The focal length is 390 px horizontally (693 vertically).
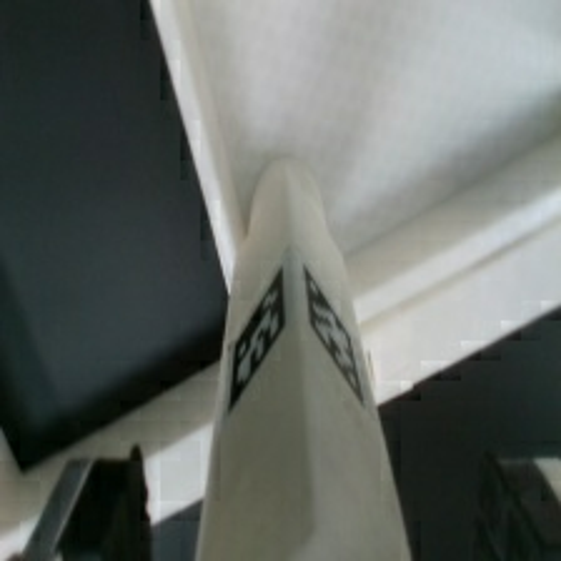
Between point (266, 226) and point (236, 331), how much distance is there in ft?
0.076

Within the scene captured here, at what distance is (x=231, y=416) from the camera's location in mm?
94

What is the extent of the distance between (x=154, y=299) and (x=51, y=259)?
4.7 centimetres

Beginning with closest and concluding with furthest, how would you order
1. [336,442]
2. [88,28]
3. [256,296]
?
[336,442]
[256,296]
[88,28]

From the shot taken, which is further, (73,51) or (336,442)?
(73,51)

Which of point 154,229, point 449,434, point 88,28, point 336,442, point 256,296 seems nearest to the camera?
point 336,442

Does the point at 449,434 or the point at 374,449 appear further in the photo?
the point at 449,434

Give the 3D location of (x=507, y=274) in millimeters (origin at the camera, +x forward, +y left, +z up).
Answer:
(159, -89, 0)

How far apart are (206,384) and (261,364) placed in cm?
10.4

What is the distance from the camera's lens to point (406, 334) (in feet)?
0.543

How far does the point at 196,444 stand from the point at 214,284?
0.042m

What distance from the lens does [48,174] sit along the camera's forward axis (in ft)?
0.574

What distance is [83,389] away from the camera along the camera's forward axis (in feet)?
0.659

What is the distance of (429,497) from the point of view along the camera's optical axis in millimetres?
221

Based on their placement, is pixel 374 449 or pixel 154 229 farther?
pixel 154 229

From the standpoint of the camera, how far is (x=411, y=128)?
0.558 feet

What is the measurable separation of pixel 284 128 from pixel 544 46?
109 millimetres

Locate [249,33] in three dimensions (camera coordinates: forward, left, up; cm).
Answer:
(16.0, 1.4, 5.5)

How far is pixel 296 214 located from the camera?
0.110 metres

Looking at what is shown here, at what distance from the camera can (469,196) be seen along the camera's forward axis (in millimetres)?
172

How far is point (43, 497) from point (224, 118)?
135mm

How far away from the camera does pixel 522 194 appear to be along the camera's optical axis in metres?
0.159

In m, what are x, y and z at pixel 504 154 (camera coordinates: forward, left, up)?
(0.173, -0.096, 0.030)
